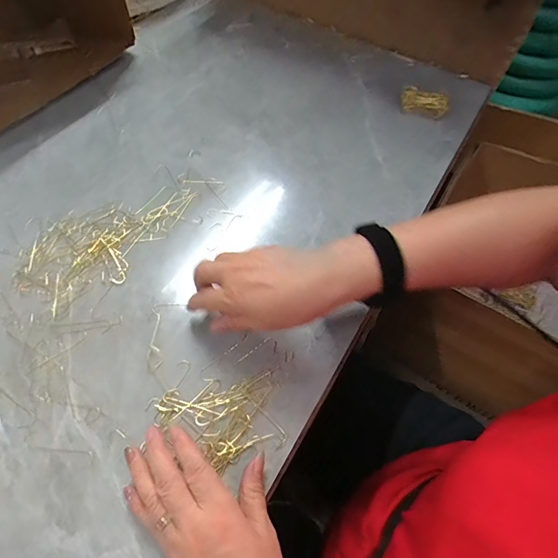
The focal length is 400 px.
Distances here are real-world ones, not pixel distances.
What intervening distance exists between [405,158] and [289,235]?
236mm

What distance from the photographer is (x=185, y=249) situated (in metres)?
0.472

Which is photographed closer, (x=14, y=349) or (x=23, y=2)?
(x=14, y=349)

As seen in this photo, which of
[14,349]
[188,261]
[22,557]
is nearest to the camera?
[22,557]

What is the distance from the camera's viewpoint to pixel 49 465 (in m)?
0.337

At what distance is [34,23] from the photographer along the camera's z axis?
27.42 inches

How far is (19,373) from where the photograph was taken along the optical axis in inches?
14.86

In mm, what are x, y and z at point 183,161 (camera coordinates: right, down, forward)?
(-131, -161, 554)

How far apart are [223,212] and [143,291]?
141mm

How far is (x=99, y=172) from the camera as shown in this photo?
53.1 centimetres

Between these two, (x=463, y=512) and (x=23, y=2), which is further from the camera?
(x=23, y=2)

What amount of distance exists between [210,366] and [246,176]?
0.268 meters

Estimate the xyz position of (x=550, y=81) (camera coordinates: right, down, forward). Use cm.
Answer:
(101.0, -73.6, 150.4)

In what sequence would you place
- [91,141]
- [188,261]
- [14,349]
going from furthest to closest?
[91,141], [188,261], [14,349]

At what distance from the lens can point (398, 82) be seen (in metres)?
0.693

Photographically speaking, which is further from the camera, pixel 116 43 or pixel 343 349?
pixel 116 43

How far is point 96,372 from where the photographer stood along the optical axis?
1.256 ft

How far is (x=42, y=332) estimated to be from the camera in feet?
1.315

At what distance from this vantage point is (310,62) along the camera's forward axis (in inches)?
28.50

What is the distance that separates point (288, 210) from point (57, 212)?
279 mm

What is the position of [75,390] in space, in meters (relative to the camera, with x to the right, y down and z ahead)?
(-0.188, 0.103, 0.372)

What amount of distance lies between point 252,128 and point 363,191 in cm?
19.6

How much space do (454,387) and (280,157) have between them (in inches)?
20.73
